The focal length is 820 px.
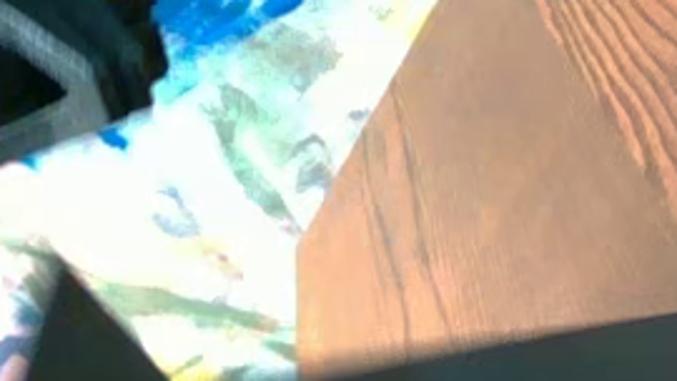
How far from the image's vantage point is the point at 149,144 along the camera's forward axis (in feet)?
4.121

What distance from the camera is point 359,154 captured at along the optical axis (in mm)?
952

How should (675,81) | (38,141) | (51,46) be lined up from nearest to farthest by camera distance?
(51,46) < (38,141) < (675,81)

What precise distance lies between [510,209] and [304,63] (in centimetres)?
68.2

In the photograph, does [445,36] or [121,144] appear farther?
[121,144]

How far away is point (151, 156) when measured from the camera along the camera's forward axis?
4.174 feet

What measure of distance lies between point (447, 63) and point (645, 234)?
0.383 meters

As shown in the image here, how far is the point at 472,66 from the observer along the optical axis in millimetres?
730

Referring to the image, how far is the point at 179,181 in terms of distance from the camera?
1299mm

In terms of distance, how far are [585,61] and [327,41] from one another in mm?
670

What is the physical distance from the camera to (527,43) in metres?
0.644

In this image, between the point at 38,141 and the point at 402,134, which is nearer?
the point at 38,141

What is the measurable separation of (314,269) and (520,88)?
0.403 metres

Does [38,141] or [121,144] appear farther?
[121,144]

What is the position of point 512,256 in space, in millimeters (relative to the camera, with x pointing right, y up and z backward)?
(112, -44, -551)

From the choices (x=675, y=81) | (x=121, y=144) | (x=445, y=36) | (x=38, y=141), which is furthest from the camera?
(x=121, y=144)

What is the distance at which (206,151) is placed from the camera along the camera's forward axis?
4.187 feet

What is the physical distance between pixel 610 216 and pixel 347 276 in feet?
1.328

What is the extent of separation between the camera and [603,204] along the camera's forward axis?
481 millimetres

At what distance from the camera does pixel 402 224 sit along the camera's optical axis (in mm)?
751

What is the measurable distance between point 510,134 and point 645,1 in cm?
13.8

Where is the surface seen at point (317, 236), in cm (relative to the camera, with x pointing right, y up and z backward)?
(-2.9, -5.7, -100.3)

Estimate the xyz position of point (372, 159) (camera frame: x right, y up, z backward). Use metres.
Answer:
(0.034, 0.034, -0.907)
